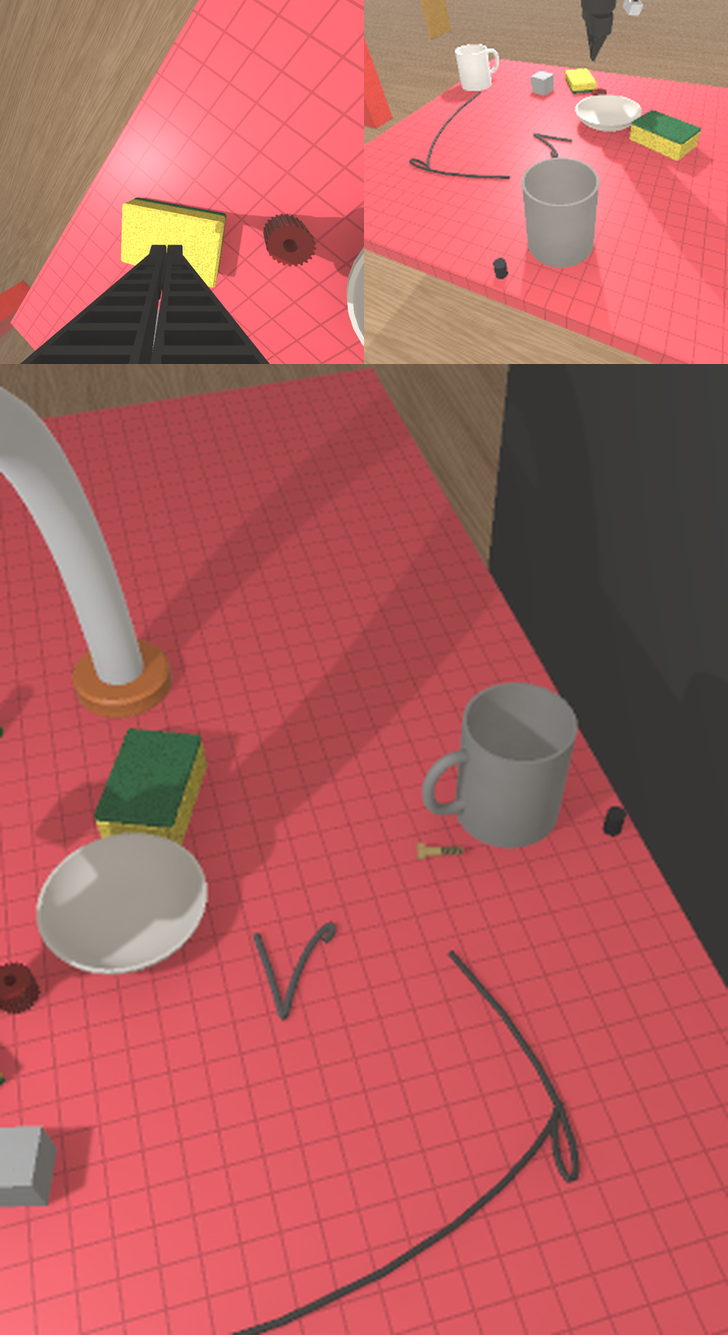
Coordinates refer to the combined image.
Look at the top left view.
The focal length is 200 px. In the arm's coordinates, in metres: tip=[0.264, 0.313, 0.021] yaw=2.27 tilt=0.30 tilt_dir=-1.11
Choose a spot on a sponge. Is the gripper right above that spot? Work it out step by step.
Sponge: pixel (173, 229)
Spot straight below the gripper: (186, 223)
Error right in the picture: about -0.012 m
Error up in the picture: about -0.006 m
Picture right, in the arm's axes = (cos(yaw), sin(yaw)) = (cos(2.27), sin(2.27)) = (-0.644, 0.765)
Picture up, in the arm's axes = (-sin(yaw), cos(yaw)) = (-0.765, -0.644)
Move = error right * picture right + error up * picture up = -0.012 * (-0.644, 0.765) + (-0.006) * (-0.765, -0.644) = (0.012, -0.005) m
Target = tip + move = (0.264, 0.313) + (0.012, -0.005) = (0.276, 0.308) m
Distance to move = sqrt(0.012^2 + (-0.005)^2) = 0.013 m
Lined up (within 0.02 m)? 0.013 < 0.02, so yes
